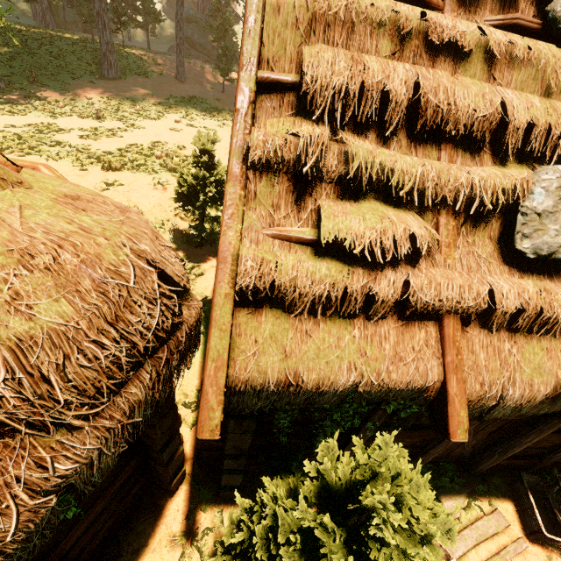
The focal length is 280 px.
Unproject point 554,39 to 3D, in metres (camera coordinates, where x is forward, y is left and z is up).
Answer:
(3.21, -3.13, 2.76)

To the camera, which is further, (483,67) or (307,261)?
(483,67)

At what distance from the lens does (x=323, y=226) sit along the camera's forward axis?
2326mm

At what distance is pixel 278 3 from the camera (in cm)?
266

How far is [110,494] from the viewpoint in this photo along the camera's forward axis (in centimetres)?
329

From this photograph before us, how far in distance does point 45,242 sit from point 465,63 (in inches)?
158

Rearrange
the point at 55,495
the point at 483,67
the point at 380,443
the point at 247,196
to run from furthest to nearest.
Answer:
the point at 483,67 > the point at 247,196 > the point at 380,443 > the point at 55,495

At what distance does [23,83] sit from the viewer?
56.7 feet

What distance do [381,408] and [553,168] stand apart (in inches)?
123

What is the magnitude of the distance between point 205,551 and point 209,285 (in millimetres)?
5746

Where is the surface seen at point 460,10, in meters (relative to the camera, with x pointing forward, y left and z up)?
(3.10, -1.99, 2.98)

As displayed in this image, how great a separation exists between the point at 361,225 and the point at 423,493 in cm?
191

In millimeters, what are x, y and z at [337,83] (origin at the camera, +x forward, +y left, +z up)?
(2527, -509, 1773)

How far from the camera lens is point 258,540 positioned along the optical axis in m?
2.23

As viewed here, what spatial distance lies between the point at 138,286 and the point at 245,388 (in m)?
1.21

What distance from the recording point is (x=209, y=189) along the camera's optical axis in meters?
7.70

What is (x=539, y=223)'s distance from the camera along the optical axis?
2.68 metres

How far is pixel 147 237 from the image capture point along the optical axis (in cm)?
207

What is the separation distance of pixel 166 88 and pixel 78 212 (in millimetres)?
26312

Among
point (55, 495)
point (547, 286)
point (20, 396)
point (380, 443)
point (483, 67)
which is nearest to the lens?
point (20, 396)

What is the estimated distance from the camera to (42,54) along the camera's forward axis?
19.5m

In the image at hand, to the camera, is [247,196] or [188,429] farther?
[188,429]

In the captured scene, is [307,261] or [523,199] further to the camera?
[523,199]
